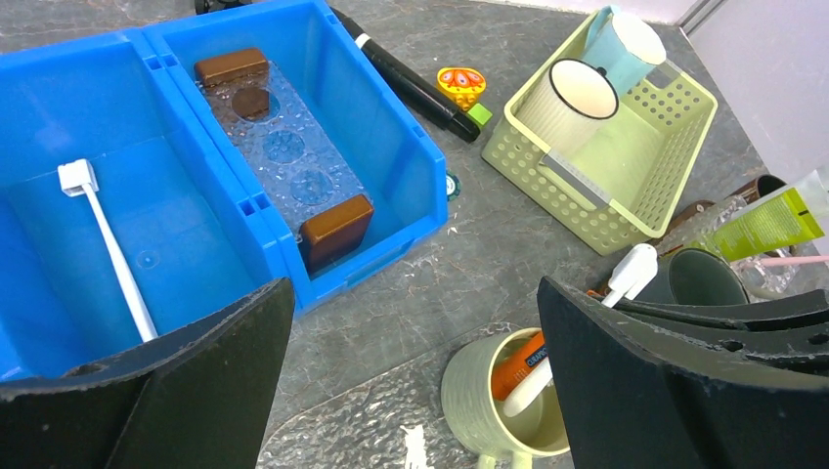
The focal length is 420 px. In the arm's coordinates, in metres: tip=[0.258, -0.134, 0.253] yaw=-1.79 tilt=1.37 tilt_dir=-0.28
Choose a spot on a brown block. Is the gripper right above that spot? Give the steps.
Brown block: pixel (332, 232)
Spot straight below the gripper: (335, 384)
Gap right in the picture: about -0.019 m
Gap up in the picture: about 0.100 m
Picture right, in the arm's axes = (cos(yaw), sin(yaw)) = (cos(-1.79), sin(-1.79)) = (-0.217, -0.976)
Picture up, in the arm's axes = (-sin(yaw), cos(yaw)) = (0.976, -0.217)
Move = gap right * picture right + gap up * picture up = -0.019 * (-0.217, -0.976) + 0.100 * (0.976, -0.217) = (0.102, -0.003) m
Goal = tip + move = (0.258, -0.134) + (0.102, -0.003) = (0.360, -0.137) m
Length of the move = sqrt(0.102^2 + (-0.003)^2) = 0.102 m
Lined up (within 0.02 m)? 0.102 >= 0.02, so no
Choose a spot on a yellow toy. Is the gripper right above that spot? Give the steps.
Yellow toy: pixel (461, 83)
Spot straight below the gripper: (335, 384)
Gap right in the picture: about 0.117 m
Gap up in the picture: about 0.341 m
Picture right, in the arm's axes = (cos(yaw), sin(yaw)) = (cos(-1.79), sin(-1.79)) = (-0.217, -0.976)
Picture up, in the arm's axes = (-sin(yaw), cos(yaw)) = (0.976, -0.217)
Move = gap right * picture right + gap up * picture up = 0.117 * (-0.217, -0.976) + 0.341 * (0.976, -0.217) = (0.307, -0.188) m
Goal = tip + move = (0.258, -0.134) + (0.307, -0.188) = (0.565, -0.322) m
Length of the move = sqrt(0.307^2 + (-0.188)^2) = 0.360 m
Lined up (within 0.02 m)? 0.360 >= 0.02, so no
